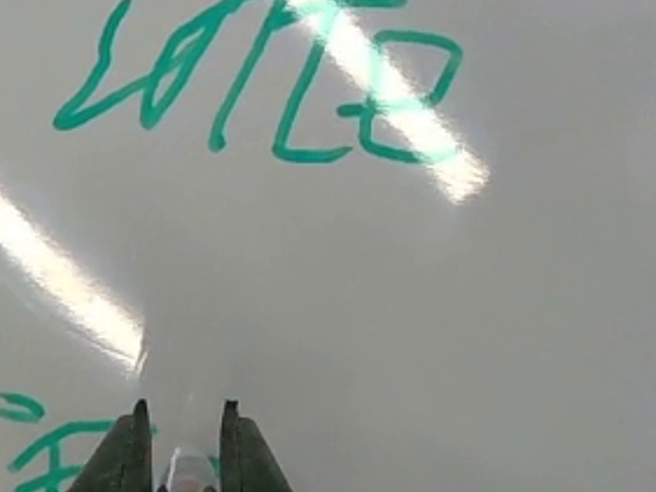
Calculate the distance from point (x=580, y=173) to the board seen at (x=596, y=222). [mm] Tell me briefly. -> Approximately 11 millimeters.
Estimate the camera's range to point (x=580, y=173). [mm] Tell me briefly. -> The camera is 194 millimeters from point (x=580, y=173).
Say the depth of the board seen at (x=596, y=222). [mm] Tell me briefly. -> The camera is 194 millimeters from the board seen at (x=596, y=222).
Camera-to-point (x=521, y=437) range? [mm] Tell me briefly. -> Maybe 195 millimeters.
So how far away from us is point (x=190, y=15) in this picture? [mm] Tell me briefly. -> Roughly 188 millimeters.
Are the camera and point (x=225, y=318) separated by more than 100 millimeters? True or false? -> true
